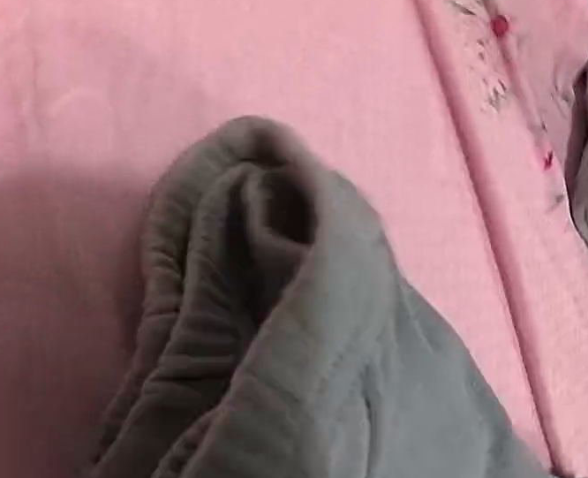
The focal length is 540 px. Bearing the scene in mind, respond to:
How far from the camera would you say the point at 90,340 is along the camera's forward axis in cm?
10.7

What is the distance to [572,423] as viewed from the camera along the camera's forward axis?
0.832 ft

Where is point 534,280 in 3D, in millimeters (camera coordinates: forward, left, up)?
(257, -122, -17)

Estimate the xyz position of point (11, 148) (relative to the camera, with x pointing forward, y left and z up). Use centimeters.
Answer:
(10.9, 6.2, 2.3)

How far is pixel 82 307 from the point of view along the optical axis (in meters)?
0.109

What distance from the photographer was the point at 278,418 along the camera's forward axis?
76 millimetres

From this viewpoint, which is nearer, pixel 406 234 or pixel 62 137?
pixel 62 137

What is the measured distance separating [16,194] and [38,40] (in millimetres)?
44

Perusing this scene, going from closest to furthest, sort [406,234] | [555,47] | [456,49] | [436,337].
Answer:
[436,337]
[406,234]
[456,49]
[555,47]

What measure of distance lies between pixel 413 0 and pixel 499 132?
0.083 meters

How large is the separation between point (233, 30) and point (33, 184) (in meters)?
0.087

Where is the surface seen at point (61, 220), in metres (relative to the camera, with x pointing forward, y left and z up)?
(0.112, 0.051, 0.006)

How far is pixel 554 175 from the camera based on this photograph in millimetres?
295

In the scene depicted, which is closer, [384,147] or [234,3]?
[234,3]

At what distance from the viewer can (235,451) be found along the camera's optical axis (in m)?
0.074

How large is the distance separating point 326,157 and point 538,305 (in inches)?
5.86

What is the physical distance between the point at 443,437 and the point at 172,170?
0.114 metres

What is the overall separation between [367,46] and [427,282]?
10.0cm

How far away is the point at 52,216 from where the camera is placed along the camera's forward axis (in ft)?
0.363

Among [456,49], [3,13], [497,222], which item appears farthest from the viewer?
[456,49]

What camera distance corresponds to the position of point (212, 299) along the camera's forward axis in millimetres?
101

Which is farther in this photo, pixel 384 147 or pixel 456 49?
pixel 456 49

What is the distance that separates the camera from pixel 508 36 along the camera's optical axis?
30.5 centimetres
